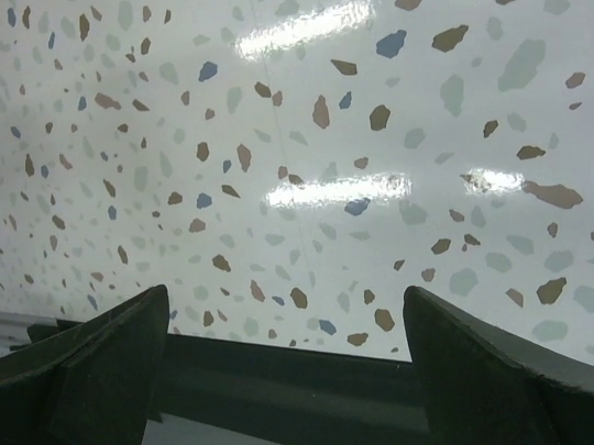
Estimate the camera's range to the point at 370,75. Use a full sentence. The point at 370,75 sits 0.265 meters from the camera.
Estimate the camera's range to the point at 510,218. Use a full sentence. The point at 510,218 sits 0.254 meters from the camera.
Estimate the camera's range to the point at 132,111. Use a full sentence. The point at 132,111 sits 0.364 meters from the camera.
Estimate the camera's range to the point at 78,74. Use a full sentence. The point at 78,74 sits 0.379 meters from the camera.
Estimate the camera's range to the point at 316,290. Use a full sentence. The point at 316,290 sits 0.338 meters from the camera.
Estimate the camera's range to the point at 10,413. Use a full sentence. The point at 10,413 sits 0.063 meters from the camera.
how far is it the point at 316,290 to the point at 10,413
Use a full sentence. A straight line from the point at 316,290 to the point at 10,413 would be 0.282 meters long.
